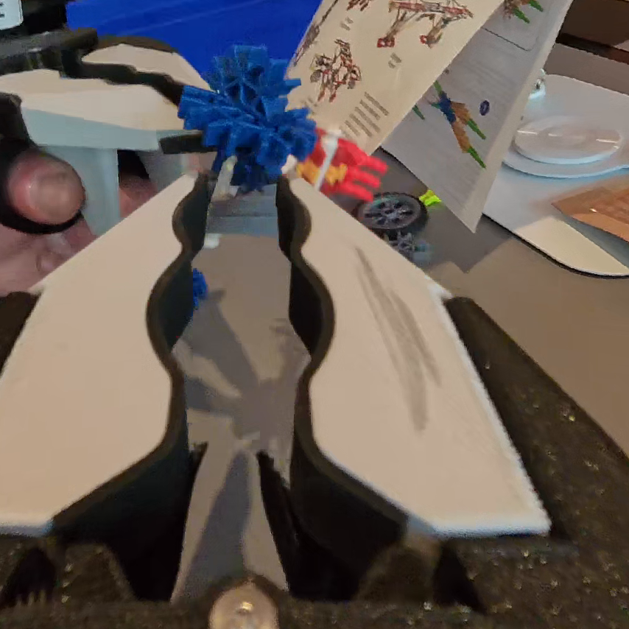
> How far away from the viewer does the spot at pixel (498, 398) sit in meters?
approx. 0.08 meters
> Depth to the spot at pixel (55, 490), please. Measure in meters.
approx. 0.07 meters
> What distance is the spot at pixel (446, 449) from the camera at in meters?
approx. 0.08 meters
